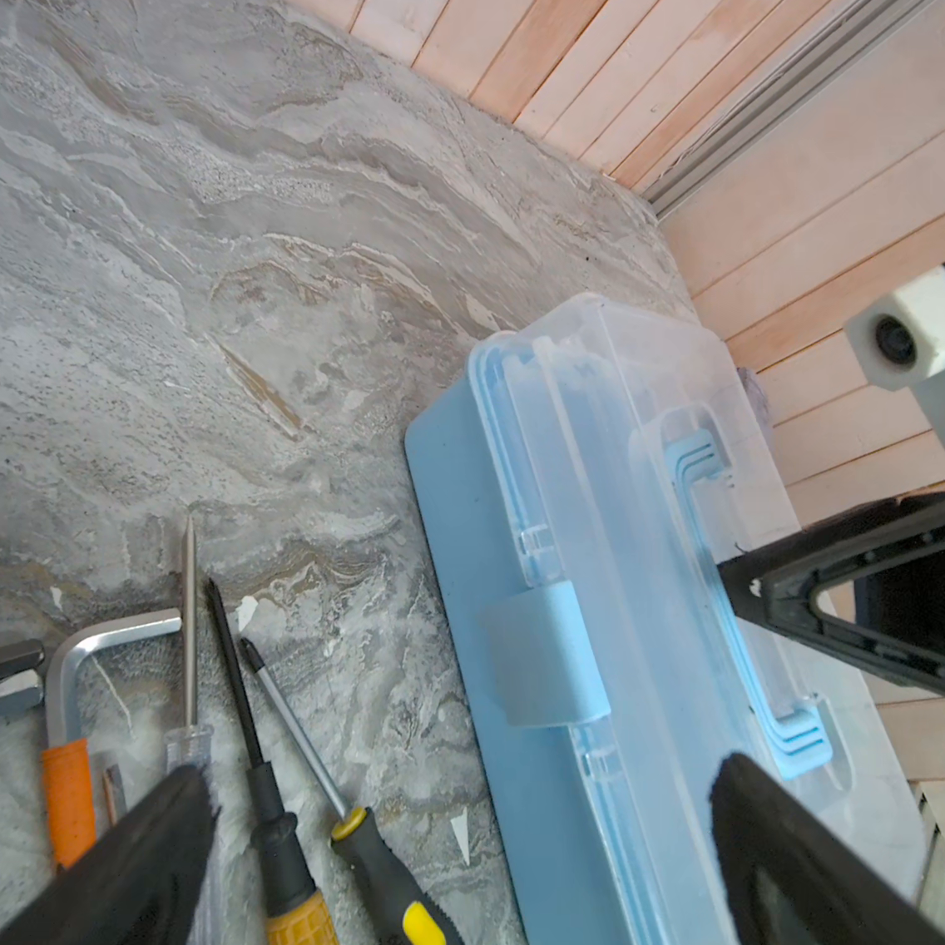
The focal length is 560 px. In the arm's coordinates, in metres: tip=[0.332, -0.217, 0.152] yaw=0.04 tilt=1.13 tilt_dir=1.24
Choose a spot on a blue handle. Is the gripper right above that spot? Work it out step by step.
Blue handle: at (749, 674)
Spot straight below the gripper: (199, 815)
Gap right in the image ≈ 0.163 m
Gap up in the image ≈ 0.043 m
Image right, in the arm's axes = (cos(yaw), sin(yaw)) = (cos(0.04), sin(0.04)) = (0.999, 0.040)
Image up, in the arm's axes = (-sin(yaw), cos(yaw)) = (-0.040, 0.999)
Move = gap right · image right + gap up · image up = 0.163 · (0.999, 0.040) + 0.043 · (-0.040, 0.999) = (0.161, 0.049) m
New position = tip + move = (0.332, -0.217) + (0.161, 0.049) = (0.493, -0.168) m
Distance to move = √(0.161² + 0.049²) = 0.168 m
Lined up (within 0.02 m)? 0.168 ≥ 0.02, so no
